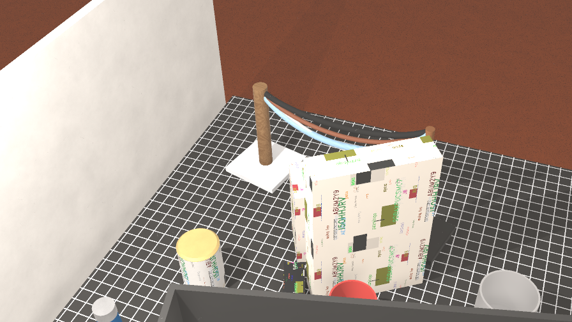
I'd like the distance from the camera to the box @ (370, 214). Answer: 97.3cm.
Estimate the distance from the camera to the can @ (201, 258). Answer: 104.7cm.
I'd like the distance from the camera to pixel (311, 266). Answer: 105.1cm.
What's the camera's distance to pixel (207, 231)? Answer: 109.0cm.
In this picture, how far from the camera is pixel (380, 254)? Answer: 104.4cm.
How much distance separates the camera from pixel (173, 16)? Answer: 128.8cm.
